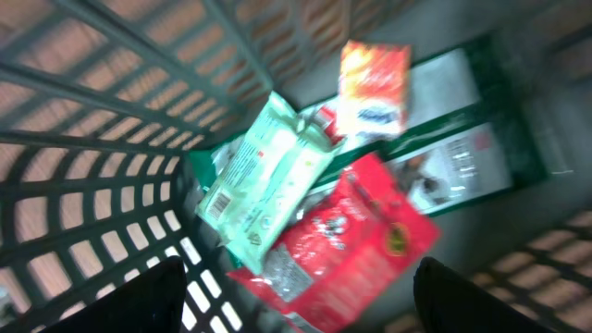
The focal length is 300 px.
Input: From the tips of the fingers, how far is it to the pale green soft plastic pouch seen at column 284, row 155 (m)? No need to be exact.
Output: Around 0.15 meters to the pale green soft plastic pouch seen at column 284, row 155.
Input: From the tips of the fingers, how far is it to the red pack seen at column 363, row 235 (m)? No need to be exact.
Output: Around 0.16 meters to the red pack seen at column 363, row 235.
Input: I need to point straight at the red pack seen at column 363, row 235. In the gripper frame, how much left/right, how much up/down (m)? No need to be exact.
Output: The alignment correction needed for the red pack seen at column 363, row 235 in the tool frame is 0.05 meters right and 0.09 meters down.
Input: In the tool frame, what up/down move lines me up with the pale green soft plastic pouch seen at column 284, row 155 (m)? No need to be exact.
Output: The TCP, moving up or down in the tool frame to center on the pale green soft plastic pouch seen at column 284, row 155, needs to go 0.03 meters down.
